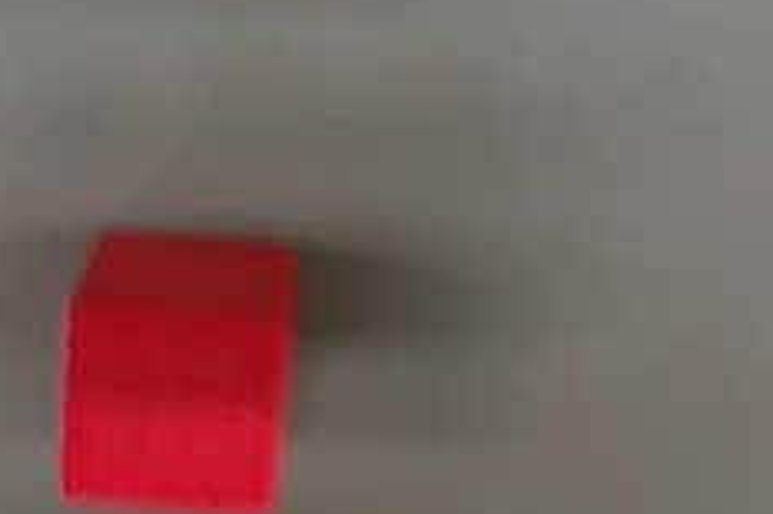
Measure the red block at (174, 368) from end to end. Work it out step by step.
True size ≈ 6.5 cm
Edges: (164, 509), (184, 237)
Size in pixels = sqrt((184 - 164)^2 + (509 - 237)^2) = 273 px
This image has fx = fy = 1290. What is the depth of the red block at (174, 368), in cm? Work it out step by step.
Depth = focal length * true size / size in pixels = 1290 * 6.5 / 273 = 30.7 cm
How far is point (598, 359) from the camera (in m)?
0.34
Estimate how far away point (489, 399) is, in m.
0.34
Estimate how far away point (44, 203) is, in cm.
32.2
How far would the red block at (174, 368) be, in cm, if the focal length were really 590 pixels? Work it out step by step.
Depth = focal length * true size / size in pixels = 590 * 6.5 / 273 = 14.0 cm
